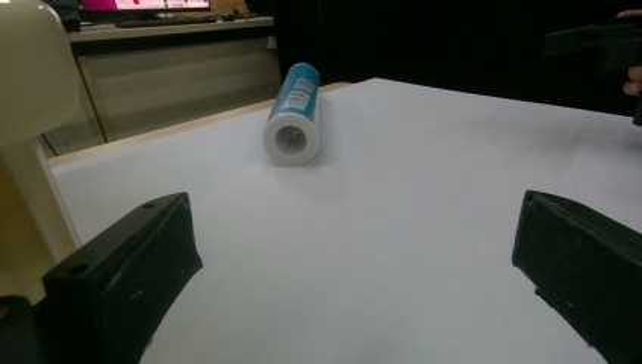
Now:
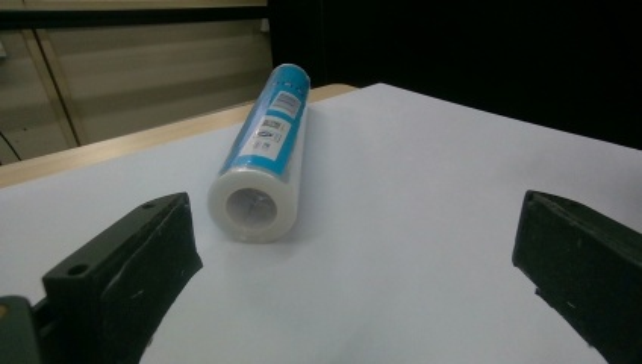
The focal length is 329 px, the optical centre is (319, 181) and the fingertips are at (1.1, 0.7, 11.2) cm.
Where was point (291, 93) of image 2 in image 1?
[307, 79]
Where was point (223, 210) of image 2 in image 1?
[272, 143]
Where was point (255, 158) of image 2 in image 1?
[291, 108]
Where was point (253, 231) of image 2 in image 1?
[292, 157]
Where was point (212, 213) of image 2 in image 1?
[266, 145]
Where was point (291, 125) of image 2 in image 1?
[310, 96]
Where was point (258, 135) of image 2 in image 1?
[290, 99]
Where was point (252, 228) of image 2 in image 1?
[291, 156]
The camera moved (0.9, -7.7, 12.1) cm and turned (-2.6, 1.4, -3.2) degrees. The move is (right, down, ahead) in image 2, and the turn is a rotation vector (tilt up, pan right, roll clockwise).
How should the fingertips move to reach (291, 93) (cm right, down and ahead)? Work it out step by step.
Match in image 1: (307, 79)
Lens distortion: small
With the camera's turn undone = (307, 79) rotated by (2.6, -1.4, 3.2) degrees = (305, 62)
Parallax in y = 62 - 93 = -31 px
Pixels from centre = 62 - 181 = -119 px
Depth = (focal length * move down - pixels from centre * move ahead) / parallax = (329 * (-7.7) - (-119) * 12.1) / (-31) = (-2533.3 - (-1439.9)) / (-31) = -1093.4 / (-31) = 35.3 cm
Right of the camera = (x - centre x) * depth / focal length = (291 - 319) * 35.3 / 329 = -3.0 cm
Down from the camera = (y - centre y) * depth / focal length = (93 - 181) * 35.3 / 329 = -9.4 cm
Offset = (right, down, depth) - fingertips = (-3.0, -9.4, 35.3) - (1.1, 0.7, 11.2) = (-4.1, -10.1, 24.1) cm
If I closed now, would that point be between the fingertips? no
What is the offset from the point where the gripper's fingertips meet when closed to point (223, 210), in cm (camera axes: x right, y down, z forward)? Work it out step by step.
Match in image 1: (272, 143)
Lens distortion: small
With the camera's turn undone = (272, 143) rotated by (2.6, -1.4, 3.2) degrees = (266, 125)
Parallax in y = 125 - 210 = -85 px
Pixels from centre = 125 - 181 = -56 px
Depth = (focal length * move down - pixels from centre * move ahead) / parallax = (329 * (-7.7) - (-56) * 12.1) / (-85) = (-2533.3 - (-677.6)) / (-85) = -1855.7 / (-85) = 21.8 cm
Right of the camera = (x - centre x) * depth / focal length = (223 - 319) * 21.8 / 329 = -6.4 cm
Down from the camera = (y - centre y) * depth / focal length = (210 - 181) * 21.8 / 329 = 1.9 cm
Offset = (right, down, depth) - fingertips = (-6.4, 1.9, 21.8) - (1.1, 0.7, 11.2) = (-7.5, 1.2, 10.6) cm
If I closed now, would that point be between the fingertips? no
